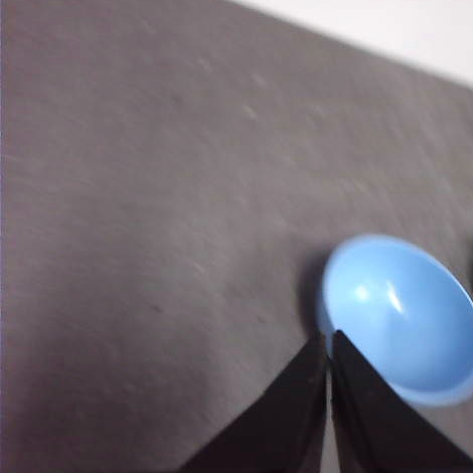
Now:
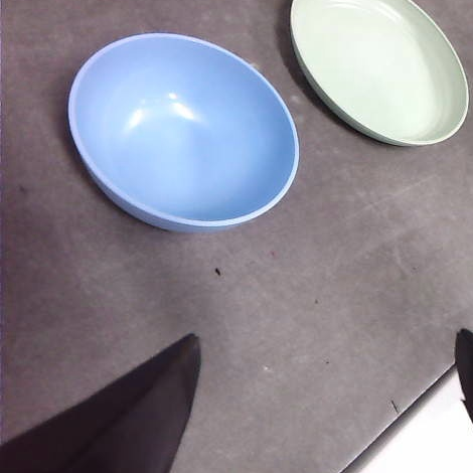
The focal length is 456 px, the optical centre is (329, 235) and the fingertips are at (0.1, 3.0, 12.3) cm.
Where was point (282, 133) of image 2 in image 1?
[470, 340]
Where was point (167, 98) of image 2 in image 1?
[386, 290]
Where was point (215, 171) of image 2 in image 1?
[404, 356]
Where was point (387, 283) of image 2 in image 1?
out of view
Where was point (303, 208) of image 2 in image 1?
[467, 417]
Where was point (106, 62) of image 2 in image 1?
[356, 253]
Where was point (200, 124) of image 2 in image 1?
[405, 317]
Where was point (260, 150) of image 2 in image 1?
[446, 350]
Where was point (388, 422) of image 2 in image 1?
out of view
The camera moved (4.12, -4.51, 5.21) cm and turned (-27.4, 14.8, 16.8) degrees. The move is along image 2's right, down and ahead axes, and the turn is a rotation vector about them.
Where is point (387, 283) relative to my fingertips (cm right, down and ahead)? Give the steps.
In image 1: out of view, so can't triangulate
Depth by eye ≈ 37.1 cm
Right of the camera = (x − centre x) × depth ÷ focal length = (387 − 329) × 37.1 ÷ 456 = 4.7 cm
Down from the camera = (y − centre y) × depth ÷ focal length = (283 − 235) × 37.1 ÷ 456 = 3.9 cm
Offset = (right, down, depth) − fingertips = (4.7, 3.9, 37.1) − (0.1, 3.0, 12.3) = (4.6, 0.9, 24.8) cm
Between the fingers? no
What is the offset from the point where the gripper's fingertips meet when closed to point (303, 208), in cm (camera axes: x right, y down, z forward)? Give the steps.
In image 1: (467, 417)
Lens distortion: small
Without the rotation = (467, 417) rotated by (27.4, -14.8, -16.8) degrees = (352, 163)
Parallax in x = 352 − 303 = 49 px
Pixels from centre = 352 − 329 = 23 px
Depth = (focal length × move right − pixels from centre × move ahead) ÷ parallax = (456 × 4.12 − 23 × 5.21) ÷ 49 = (1878.72 − 119.83) ÷ 49 = 1758.89 ÷ 49 = 35.9 cm
Right of the camera = (x − centre x) × depth ÷ focal length = (303 − 329) × 35.9 ÷ 456 = -2.0 cm
Down from the camera = (y − centre y) × depth ÷ focal length = (208 − 235) × 35.9 ÷ 456 = -2.1 cm
Offset = (right, down, depth) − fingertips = (-2.0, -2.1, 35.9) − (0.1, 3.0, 12.3) = (-2.1, -5.1, 23.6) cm
Between the fingers? no
